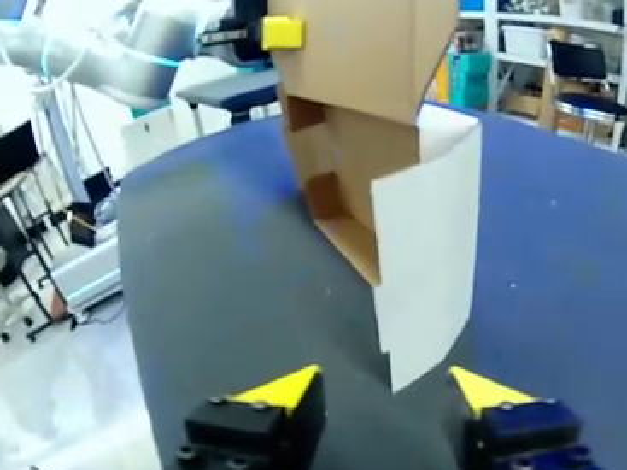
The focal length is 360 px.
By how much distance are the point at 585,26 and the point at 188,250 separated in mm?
2635

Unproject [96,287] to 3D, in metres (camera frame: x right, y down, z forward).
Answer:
(-1.055, 0.245, 1.478)

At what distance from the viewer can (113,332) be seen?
4.693ft

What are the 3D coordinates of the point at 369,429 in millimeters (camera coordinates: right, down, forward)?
(27, 108, 175)

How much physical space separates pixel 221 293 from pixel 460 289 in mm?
198

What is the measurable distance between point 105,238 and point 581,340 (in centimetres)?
175.9

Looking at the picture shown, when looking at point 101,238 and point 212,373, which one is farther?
point 101,238

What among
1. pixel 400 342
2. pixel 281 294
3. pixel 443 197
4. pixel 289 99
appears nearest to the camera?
pixel 443 197

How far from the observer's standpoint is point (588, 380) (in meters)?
0.16

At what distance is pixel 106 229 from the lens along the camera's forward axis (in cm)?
149.7

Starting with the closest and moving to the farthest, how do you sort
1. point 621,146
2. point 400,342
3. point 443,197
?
point 443,197, point 400,342, point 621,146

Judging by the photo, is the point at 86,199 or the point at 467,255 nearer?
the point at 467,255

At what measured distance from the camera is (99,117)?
8.168ft

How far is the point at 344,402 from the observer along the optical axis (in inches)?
7.63

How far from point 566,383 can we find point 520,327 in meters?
0.06

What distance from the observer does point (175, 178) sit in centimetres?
58.0

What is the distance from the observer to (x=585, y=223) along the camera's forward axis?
11.30 inches

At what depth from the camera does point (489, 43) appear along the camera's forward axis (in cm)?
234.8

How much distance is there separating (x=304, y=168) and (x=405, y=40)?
22.5cm

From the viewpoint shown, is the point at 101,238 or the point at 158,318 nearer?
the point at 158,318

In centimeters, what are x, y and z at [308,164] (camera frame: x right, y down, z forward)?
(-0.6, -6.9, 35.0)

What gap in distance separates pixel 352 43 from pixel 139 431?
129.7 centimetres

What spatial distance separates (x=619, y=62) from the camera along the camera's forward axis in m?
1.53
